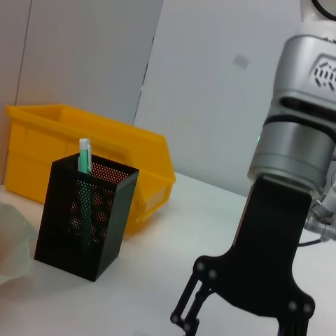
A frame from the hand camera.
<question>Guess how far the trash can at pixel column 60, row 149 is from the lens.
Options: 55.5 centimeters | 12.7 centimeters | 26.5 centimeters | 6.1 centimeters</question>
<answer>55.5 centimeters</answer>
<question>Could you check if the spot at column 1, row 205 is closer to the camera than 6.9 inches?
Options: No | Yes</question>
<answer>No</answer>
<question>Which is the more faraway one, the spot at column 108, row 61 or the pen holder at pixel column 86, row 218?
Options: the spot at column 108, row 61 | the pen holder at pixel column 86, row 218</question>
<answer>the spot at column 108, row 61</answer>
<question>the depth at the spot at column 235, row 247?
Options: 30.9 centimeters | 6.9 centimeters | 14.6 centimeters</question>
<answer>30.9 centimeters</answer>
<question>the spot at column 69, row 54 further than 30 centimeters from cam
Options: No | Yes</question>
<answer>Yes</answer>
